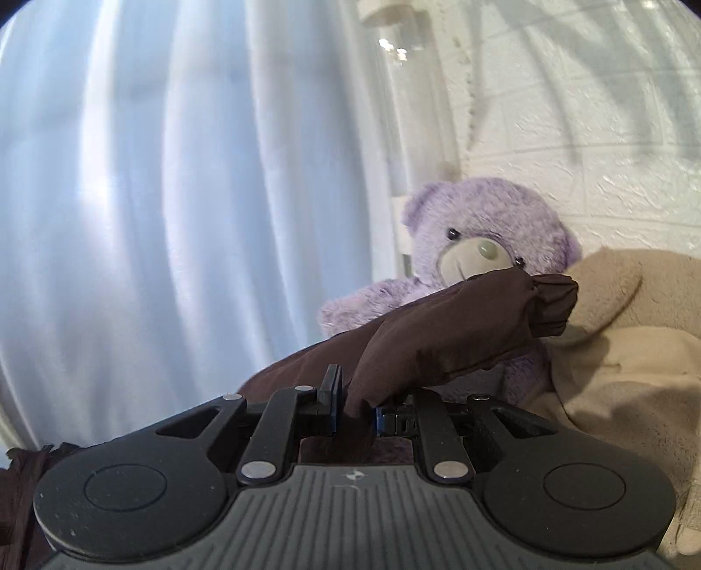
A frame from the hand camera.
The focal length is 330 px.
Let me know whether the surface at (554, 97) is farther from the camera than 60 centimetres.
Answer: No.
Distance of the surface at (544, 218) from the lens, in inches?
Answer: 10.9 inches.
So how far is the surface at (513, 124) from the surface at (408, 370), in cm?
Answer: 35.8 centimetres.
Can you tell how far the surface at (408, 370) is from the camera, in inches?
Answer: 3.8 inches.
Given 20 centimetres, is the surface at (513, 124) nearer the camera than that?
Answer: No.
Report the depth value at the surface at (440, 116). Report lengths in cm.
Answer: 41.0 centimetres.
